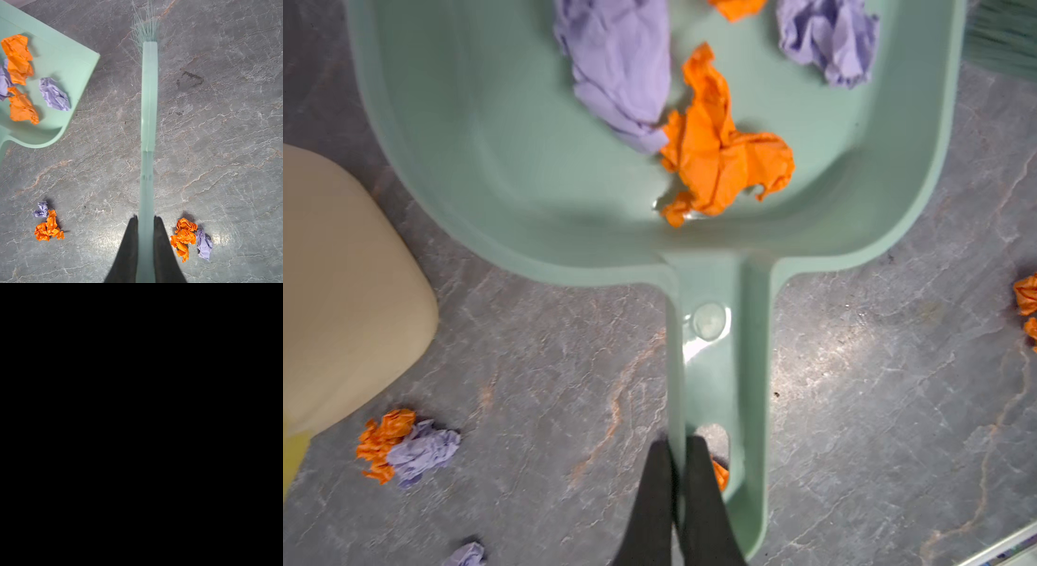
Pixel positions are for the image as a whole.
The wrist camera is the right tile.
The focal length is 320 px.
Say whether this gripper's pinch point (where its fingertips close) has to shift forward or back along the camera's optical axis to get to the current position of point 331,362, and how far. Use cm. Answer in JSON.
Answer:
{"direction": "forward", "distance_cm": 9.0}

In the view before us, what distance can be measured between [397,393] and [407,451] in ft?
0.174

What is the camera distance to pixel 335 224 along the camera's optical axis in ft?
0.717

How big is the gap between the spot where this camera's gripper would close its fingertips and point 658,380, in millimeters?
174

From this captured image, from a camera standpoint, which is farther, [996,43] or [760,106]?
[996,43]

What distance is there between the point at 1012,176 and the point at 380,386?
1.602 ft

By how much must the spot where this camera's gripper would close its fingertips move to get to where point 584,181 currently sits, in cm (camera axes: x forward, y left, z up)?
(0.3, 2.6, 7.9)

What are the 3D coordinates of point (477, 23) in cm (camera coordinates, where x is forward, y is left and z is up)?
(8.5, 4.8, 6.4)

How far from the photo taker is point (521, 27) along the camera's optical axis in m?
0.087

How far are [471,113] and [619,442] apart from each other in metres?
0.256

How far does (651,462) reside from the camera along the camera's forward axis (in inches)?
3.28

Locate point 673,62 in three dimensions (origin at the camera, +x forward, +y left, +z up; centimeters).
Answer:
(9.5, -0.4, 6.2)

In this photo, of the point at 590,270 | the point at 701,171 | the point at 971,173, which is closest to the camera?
the point at 590,270

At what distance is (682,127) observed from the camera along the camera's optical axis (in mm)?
96

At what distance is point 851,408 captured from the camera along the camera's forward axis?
0.255 metres

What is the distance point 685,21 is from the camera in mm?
93

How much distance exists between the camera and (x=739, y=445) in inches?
3.69

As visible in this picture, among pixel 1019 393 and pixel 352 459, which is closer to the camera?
pixel 1019 393

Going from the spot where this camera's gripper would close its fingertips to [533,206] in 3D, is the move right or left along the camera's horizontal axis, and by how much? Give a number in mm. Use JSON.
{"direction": "left", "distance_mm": 40}

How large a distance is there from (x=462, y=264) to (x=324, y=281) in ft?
0.278

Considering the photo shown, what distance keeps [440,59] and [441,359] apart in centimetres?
26.9

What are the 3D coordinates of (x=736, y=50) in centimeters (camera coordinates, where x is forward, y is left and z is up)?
(9.7, -2.4, 6.7)

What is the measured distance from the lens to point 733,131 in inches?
3.92

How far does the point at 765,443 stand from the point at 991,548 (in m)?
0.351

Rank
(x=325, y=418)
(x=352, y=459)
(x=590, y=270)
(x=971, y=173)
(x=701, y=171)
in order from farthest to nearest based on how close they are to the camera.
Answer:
(x=352, y=459) > (x=971, y=173) > (x=325, y=418) > (x=701, y=171) > (x=590, y=270)

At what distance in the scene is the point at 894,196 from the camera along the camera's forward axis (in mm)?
93

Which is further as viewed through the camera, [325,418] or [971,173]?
[971,173]
